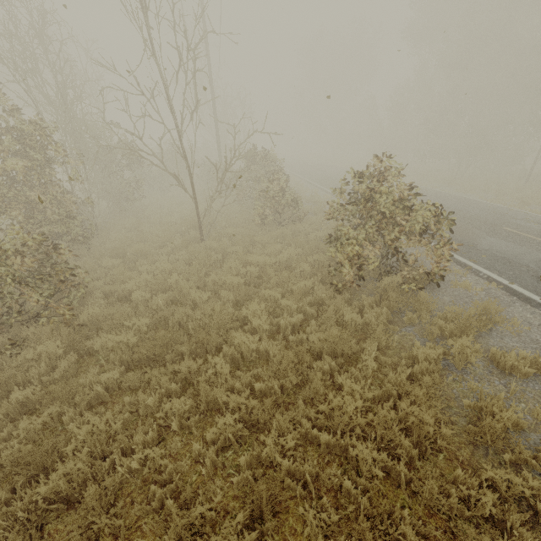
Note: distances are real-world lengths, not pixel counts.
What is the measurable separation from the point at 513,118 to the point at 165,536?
31.8m

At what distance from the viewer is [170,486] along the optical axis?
333 centimetres

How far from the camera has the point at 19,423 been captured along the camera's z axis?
168 inches

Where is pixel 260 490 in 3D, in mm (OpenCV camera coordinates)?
(-110, 2485, 3053)

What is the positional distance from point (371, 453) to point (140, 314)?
5635 millimetres

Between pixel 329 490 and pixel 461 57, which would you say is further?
pixel 461 57

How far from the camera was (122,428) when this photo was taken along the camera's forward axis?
13.6 ft

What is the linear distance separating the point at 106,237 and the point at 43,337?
713cm

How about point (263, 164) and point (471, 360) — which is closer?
point (471, 360)

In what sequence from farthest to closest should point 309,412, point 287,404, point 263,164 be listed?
point 263,164 > point 287,404 > point 309,412

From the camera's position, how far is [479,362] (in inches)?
196

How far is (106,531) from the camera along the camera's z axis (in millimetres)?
2812

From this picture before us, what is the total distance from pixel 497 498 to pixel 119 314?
685 cm

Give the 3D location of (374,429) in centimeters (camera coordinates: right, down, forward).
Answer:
(146, 222, 378)

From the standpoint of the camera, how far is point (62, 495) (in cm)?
329

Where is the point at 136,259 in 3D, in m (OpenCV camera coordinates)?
(-5.00, -0.39, 10.10)

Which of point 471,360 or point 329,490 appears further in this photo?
point 471,360

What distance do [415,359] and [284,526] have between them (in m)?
3.43

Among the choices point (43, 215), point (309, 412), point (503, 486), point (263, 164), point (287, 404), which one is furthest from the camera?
point (263, 164)

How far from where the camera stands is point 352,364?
5.25 meters

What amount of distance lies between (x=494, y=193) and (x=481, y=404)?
1906 centimetres

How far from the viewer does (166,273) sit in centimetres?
859

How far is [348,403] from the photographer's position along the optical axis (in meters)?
3.83
